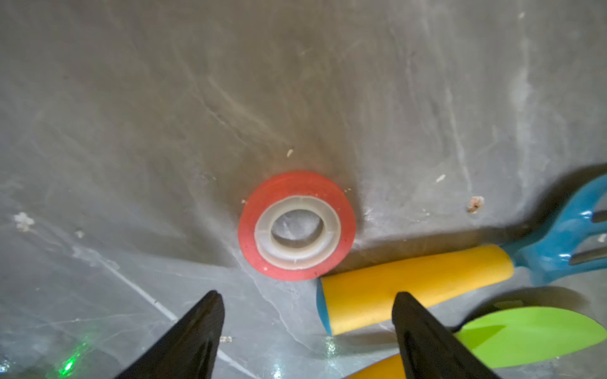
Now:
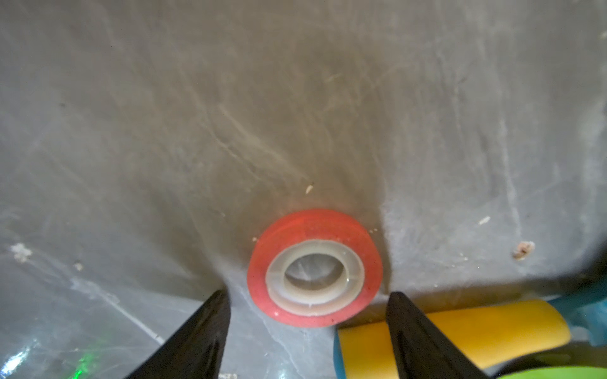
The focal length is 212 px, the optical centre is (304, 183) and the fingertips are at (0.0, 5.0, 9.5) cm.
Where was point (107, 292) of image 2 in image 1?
[107, 258]
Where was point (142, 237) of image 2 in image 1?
[140, 203]
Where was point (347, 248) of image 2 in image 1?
[325, 203]
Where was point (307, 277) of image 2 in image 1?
[291, 237]
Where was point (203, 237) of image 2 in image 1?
[196, 201]
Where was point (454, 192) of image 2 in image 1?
[413, 153]
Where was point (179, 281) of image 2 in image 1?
[175, 245]
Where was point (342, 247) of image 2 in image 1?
[321, 202]
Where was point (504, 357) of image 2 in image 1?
[462, 290]
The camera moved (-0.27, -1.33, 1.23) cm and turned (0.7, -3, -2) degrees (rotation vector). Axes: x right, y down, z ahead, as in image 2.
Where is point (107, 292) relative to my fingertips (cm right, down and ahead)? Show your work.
Match in image 1: (107, 258)
Lens distortion: small
Corrected for the turn = (107, 258) rotated by (-0.7, 3, 2) degrees = (124, 251)
Parallax in y = 251 - 292 = -41 px
Pixels from centre = 251 - 183 = 68 px
Depth = (focal length * move down - pixels from centre * move ahead) / parallax = (212 * (-1.33) - 68 * 1.23) / (-41) = (-281.96 - 83.64) / (-41) = -365.6 / (-41) = 8.9 cm
Right of the camera ≈ -8.4 cm
Down from the camera ≈ 4.3 cm
From the fingertips = (right, down, depth) - fingertips = (-8.4, 4.3, 8.9) - (0.0, 5.0, 9.5) = (-8.4, -0.7, -0.6) cm
Would the fingertips close on that exact spot? no
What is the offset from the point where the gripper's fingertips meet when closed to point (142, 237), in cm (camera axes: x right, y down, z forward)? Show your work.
Match in image 1: (140, 203)
Lens distortion: small
Corrected for the turn = (140, 203) rotated by (-0.7, 3, 2) degrees = (156, 199)
Parallax in y = 199 - 237 = -38 px
Pixels from centre = 199 - 183 = 16 px
Depth = (focal length * move down - pixels from centre * move ahead) / parallax = (212 * (-1.33) - 16 * 1.23) / (-38) = (-281.96 - 19.68) / (-38) = -301.64 / (-38) = 7.9 cm
Right of the camera = (x - centre x) * depth / focal length = (142 - 304) * 7.9 / 212 = -6.0 cm
Down from the camera = (y - centre y) * depth / focal length = (237 - 183) * 7.9 / 212 = 2.0 cm
From the fingertips = (right, down, depth) - fingertips = (-6.0, 2.0, 7.9) - (0.0, 5.0, 9.5) = (-6.0, -3.0, -1.6) cm
Would the fingertips close on that exact spot? no
